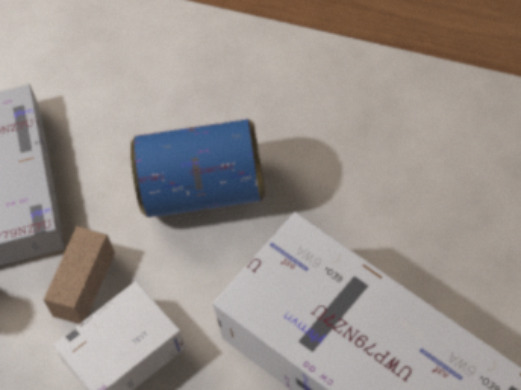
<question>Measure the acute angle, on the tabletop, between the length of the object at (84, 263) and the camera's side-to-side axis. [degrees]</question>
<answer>71</answer>
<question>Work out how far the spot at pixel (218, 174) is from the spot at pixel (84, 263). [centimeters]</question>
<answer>13.7</answer>
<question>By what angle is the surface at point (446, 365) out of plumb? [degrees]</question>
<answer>90</answer>
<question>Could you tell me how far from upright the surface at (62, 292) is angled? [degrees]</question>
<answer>90</answer>
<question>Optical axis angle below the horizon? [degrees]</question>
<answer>60</answer>
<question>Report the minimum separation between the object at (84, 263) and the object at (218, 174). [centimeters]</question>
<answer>3.5</answer>
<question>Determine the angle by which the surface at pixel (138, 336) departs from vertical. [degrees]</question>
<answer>90</answer>
